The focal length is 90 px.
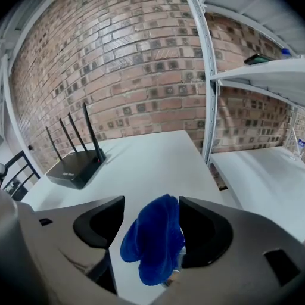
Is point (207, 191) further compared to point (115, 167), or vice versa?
point (115, 167)

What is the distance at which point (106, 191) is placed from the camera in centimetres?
21.3

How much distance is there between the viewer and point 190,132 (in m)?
0.488

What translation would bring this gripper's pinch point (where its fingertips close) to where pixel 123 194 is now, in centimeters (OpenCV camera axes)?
(-6.4, 5.0, 9.5)

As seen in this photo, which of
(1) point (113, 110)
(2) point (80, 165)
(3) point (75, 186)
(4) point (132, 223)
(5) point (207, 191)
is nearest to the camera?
(4) point (132, 223)

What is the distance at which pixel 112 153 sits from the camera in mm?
390

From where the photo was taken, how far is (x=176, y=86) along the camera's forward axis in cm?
37.2

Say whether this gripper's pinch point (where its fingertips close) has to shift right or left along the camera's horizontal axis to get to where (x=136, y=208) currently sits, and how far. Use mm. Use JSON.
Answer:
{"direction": "left", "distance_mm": 27}

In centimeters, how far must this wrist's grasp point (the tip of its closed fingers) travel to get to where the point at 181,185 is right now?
12.1

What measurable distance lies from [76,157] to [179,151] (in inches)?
16.87

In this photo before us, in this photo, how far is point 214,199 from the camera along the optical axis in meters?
0.151

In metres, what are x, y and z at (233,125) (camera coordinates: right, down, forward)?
(0.495, -0.161, 0.427)

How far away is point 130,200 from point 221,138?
1.939 ft

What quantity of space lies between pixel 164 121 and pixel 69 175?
0.478 m

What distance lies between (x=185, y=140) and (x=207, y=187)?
0.783 ft

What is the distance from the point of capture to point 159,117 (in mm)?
463

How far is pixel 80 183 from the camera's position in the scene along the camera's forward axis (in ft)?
0.722

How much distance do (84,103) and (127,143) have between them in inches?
10.87

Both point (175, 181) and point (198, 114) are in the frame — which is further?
point (198, 114)

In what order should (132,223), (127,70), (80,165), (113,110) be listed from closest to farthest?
(132,223)
(80,165)
(127,70)
(113,110)

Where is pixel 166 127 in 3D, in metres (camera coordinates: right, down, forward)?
(0.082, -0.138, 0.490)

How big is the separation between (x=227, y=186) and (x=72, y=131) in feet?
3.382

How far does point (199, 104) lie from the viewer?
40.1 centimetres

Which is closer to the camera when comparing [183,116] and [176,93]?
[176,93]

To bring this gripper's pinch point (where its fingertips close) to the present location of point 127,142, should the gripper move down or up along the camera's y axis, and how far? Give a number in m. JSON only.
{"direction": "up", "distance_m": 0.104}

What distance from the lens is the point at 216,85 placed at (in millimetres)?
291

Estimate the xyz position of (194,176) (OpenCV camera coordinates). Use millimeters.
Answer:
(104, 61, 212)
